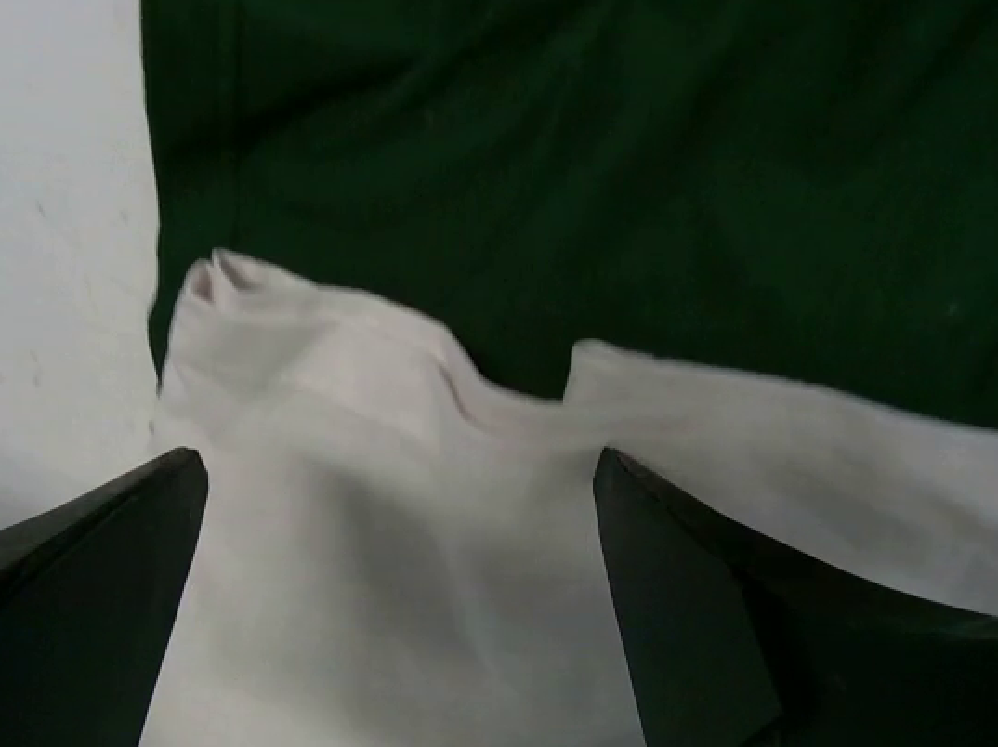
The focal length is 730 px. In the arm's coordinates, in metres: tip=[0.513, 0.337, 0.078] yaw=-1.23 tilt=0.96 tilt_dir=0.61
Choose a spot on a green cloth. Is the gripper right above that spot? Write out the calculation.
Green cloth: at (729, 147)
Spot straight below the gripper: (471, 452)
Error right in the picture: about 0.065 m
Error up in the picture: about 0.075 m
Picture right, in the arm's axes = (cos(yaw), sin(yaw)) = (cos(-1.23), sin(-1.23)) = (0.334, -0.942)
Picture up, in the arm's axes = (-sin(yaw), cos(yaw)) = (0.942, 0.334)
Move = error right * picture right + error up * picture up = 0.065 * (0.334, -0.942) + 0.075 * (0.942, 0.334) = (0.092, -0.036) m
Goal = tip + move = (0.513, 0.337) + (0.092, -0.036) = (0.605, 0.301) m
Distance to move = sqrt(0.092^2 + (-0.036)^2) = 0.099 m
Lined up (within 0.02 m)? 0.099 >= 0.02, so no
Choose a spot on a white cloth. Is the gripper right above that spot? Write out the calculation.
White cloth: at (394, 649)
Spot straight below the gripper: (471, 452)
Error right in the picture: about -0.024 m
Error up in the picture: about -0.057 m
Picture right, in the arm's axes = (cos(yaw), sin(yaw)) = (cos(-1.23), sin(-1.23)) = (0.334, -0.942)
Picture up, in the arm's axes = (-sin(yaw), cos(yaw)) = (0.942, 0.334)
Move = error right * picture right + error up * picture up = -0.024 * (0.334, -0.942) + (-0.057) * (0.942, 0.334) = (-0.062, 0.004) m
Goal = tip + move = (0.513, 0.337) + (-0.062, 0.004) = (0.451, 0.341) m
Distance to move = sqrt((-0.062)^2 + 0.004^2) = 0.062 m
Lined up (within 0.02 m)? 0.062 >= 0.02, so no
